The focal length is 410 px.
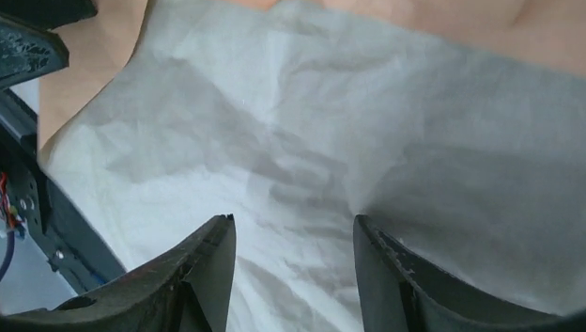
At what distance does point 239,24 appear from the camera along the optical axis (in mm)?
156

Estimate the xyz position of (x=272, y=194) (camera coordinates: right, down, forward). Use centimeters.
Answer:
(-0.8, 1.1, 16.4)

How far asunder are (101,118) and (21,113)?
19.2cm

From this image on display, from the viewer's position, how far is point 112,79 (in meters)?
0.21

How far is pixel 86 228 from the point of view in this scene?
12.58 inches

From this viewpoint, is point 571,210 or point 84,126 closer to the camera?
point 571,210

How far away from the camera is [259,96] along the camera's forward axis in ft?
0.53

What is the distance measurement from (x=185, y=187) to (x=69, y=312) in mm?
126

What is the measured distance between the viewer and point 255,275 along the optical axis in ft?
0.60

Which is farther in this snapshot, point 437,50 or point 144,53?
point 144,53

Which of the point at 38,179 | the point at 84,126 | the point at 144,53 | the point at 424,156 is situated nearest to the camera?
the point at 424,156

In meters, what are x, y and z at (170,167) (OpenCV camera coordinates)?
(-0.057, 0.001, 0.190)

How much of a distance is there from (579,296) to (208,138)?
0.469ft

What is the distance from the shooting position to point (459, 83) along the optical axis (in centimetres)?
11.0

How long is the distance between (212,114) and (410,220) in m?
0.10

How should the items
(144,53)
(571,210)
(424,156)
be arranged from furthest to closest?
(144,53), (424,156), (571,210)

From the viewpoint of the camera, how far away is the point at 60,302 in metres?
0.43

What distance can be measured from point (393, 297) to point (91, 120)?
0.647ft

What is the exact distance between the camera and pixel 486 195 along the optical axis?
11.5 cm

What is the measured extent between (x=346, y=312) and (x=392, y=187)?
59mm

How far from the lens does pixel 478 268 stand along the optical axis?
124mm

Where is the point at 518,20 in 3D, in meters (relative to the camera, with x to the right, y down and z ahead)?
(0.055, -0.035, 0.096)

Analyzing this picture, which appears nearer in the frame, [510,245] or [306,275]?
[510,245]
